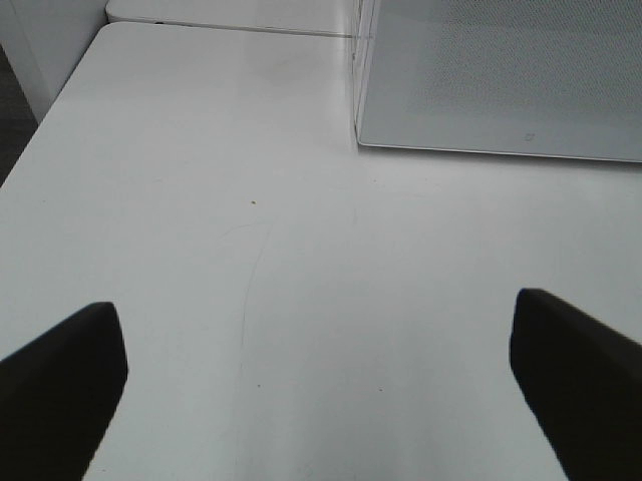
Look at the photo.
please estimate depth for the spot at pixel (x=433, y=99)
I'd say 19in.
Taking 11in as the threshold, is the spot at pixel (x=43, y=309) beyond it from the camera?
yes
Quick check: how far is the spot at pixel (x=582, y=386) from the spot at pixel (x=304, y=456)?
~11in
